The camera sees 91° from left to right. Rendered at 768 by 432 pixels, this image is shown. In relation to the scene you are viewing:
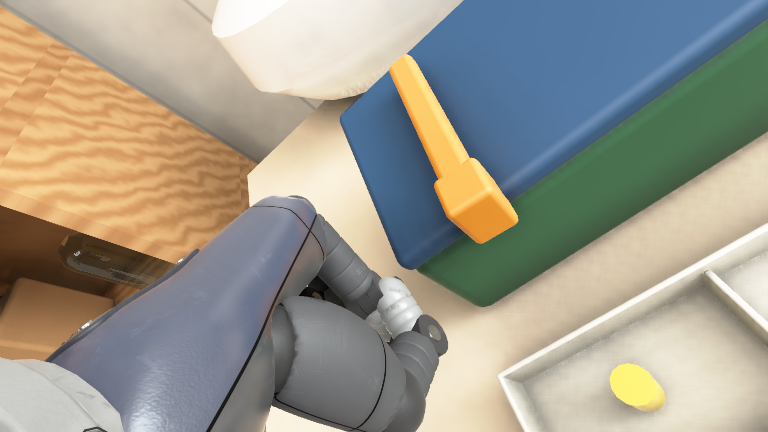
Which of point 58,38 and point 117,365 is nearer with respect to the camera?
point 117,365

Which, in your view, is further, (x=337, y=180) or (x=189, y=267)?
(x=337, y=180)

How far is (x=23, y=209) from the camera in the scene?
1.643 ft

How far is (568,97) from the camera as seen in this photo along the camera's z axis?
0.167m

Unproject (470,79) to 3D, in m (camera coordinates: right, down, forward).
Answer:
(0.047, -0.075, 0.208)

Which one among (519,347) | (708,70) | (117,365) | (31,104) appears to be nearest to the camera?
(117,365)

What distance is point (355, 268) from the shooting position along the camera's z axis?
0.149 m

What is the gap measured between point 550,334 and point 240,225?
19.3 cm

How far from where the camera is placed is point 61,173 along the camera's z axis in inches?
21.63

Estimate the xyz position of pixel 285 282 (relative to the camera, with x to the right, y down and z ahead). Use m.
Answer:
(-0.027, 0.018, 0.103)

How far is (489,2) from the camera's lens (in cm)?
22.5

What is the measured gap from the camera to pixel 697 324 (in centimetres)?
18.3

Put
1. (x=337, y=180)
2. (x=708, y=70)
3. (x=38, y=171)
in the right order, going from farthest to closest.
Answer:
(x=38, y=171), (x=337, y=180), (x=708, y=70)

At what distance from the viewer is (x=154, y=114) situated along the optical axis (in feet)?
2.646

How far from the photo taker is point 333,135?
469 mm

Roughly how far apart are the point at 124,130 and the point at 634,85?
81.1cm

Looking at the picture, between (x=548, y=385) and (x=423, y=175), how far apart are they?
136 millimetres

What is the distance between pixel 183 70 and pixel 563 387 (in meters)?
1.058

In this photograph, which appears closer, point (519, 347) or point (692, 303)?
point (692, 303)

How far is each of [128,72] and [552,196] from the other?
106.8 cm

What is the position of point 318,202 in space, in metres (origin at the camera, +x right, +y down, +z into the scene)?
(-0.074, -0.015, 0.428)

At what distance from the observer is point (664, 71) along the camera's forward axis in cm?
14.8

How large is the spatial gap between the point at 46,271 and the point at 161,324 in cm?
132.4
